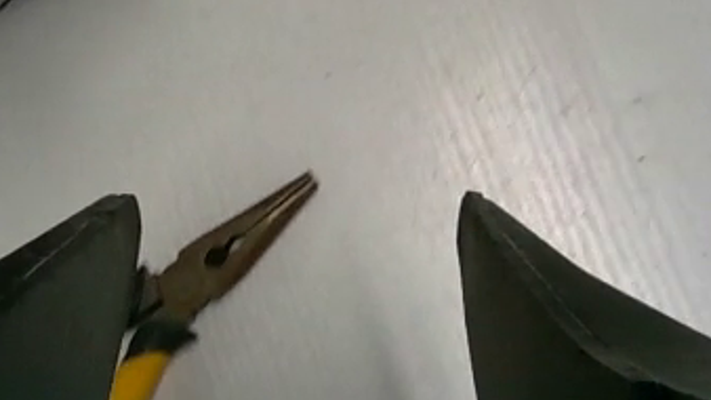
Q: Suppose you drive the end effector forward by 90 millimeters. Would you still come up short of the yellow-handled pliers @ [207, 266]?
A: No
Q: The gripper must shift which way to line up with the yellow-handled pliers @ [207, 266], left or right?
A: Left
